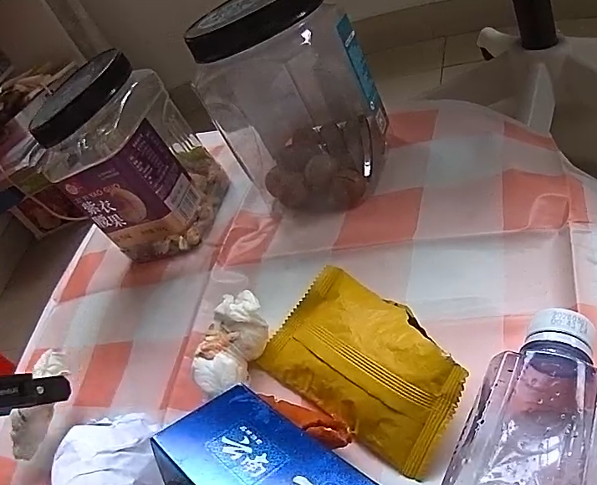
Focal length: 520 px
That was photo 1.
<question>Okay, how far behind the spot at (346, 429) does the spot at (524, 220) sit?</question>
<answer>about 2.6 in</answer>
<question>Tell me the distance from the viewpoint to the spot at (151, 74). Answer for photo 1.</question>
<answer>about 15.6 in</answer>
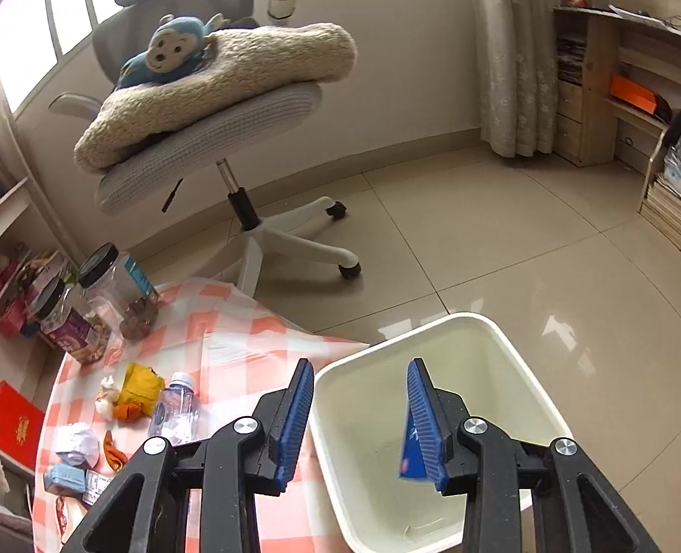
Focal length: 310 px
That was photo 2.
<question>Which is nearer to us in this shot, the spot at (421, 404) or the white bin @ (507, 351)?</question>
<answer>the spot at (421, 404)</answer>
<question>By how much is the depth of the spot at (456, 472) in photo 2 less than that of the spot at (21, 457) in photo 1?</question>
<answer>10.9 in</answer>
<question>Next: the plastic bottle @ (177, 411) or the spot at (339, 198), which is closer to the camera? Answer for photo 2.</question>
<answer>the plastic bottle @ (177, 411)</answer>
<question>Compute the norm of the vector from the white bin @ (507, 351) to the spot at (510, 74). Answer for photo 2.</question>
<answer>about 41.2 in</answer>
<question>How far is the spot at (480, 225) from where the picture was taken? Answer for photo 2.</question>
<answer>about 33.3 in</answer>
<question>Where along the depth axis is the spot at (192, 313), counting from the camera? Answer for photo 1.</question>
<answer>about 14.7 in</answer>
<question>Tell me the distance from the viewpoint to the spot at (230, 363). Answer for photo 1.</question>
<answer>about 11.2 in</answer>
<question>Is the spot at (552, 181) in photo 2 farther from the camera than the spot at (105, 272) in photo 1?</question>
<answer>yes</answer>
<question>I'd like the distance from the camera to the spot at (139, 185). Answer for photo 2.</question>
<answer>about 16.3 in</answer>
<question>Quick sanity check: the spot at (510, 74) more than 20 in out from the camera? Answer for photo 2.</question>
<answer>yes</answer>
